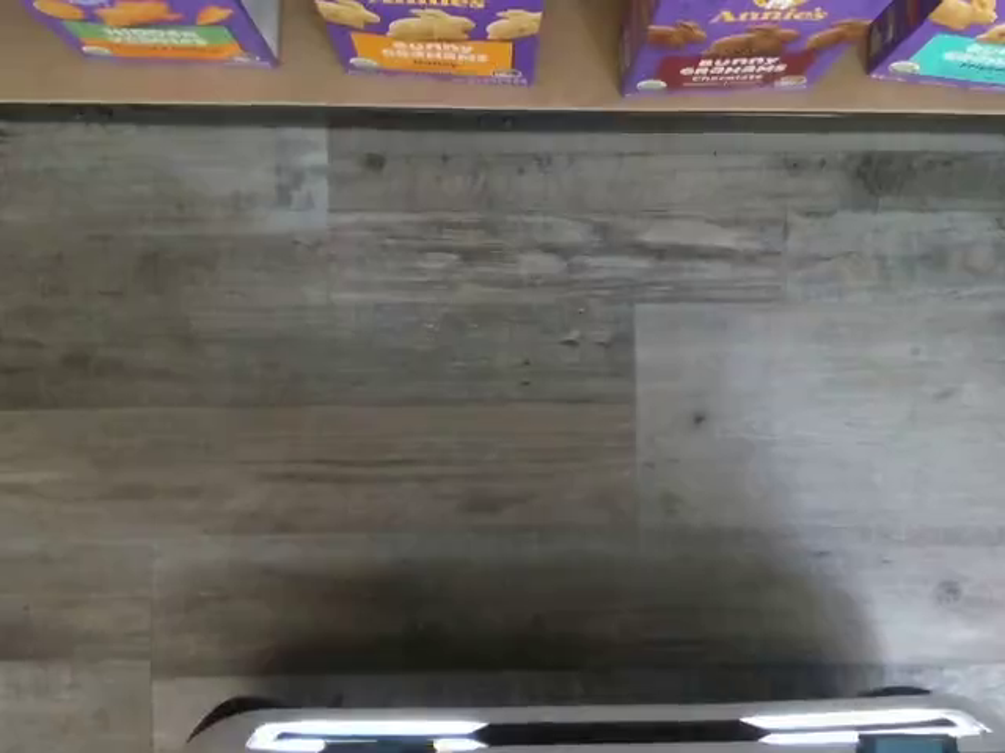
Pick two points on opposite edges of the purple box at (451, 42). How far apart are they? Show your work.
Actual span ≈ 13.6 cm
Endpoints: (333, 42), (537, 42)
Span in pixels = 537 - 333 = 204 px
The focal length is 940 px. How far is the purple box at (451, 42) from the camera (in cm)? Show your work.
Distance from the camera = focal length * actual span / span in pixels = 940 * 13.6 / 204 = 62.7 cm
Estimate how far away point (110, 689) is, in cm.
75.4
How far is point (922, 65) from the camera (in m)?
0.677
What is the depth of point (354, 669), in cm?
75.9
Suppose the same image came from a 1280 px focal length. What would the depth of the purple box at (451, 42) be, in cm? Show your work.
Distance from the camera = focal length * actual span / span in pixels = 1280 * 13.6 / 204 = 85.3 cm
